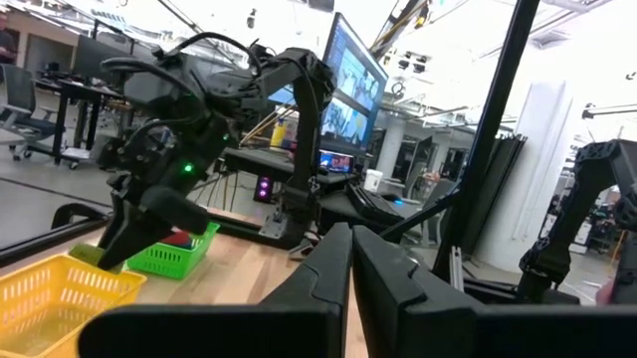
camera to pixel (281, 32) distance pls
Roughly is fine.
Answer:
163 inches.
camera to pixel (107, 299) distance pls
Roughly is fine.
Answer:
15 inches.
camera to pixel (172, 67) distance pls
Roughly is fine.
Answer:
13 inches.
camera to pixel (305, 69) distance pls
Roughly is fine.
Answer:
22 inches.
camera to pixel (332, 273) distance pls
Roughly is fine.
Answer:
3 inches.
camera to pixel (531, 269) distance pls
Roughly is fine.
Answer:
30 inches.
